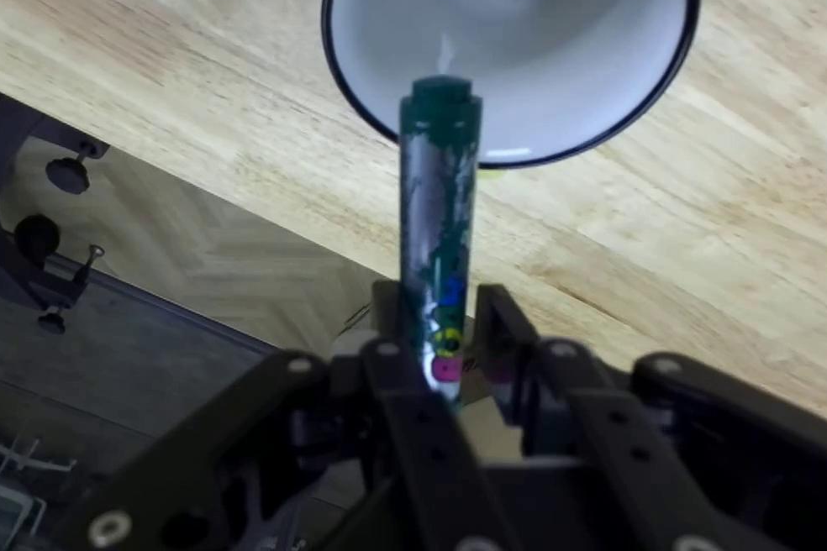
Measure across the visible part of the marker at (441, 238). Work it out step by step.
Actual size ≈ 1.7 cm
Endpoints: (400, 236), (470, 241)
Size in pixels = √((470 - 400)² + (241 - 236)²) = 70 px
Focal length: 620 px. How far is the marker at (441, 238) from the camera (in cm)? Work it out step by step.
Distance from the camera = focal length × actual size / size in pixels = 620 × 1.7 / 70 = 15.1 cm
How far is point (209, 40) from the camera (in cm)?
29.9
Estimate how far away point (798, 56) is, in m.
0.24
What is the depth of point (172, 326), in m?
2.09
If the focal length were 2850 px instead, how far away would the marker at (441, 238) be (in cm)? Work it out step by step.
Distance from the camera = focal length × actual size / size in pixels = 2850 × 1.7 / 70 = 69.2 cm
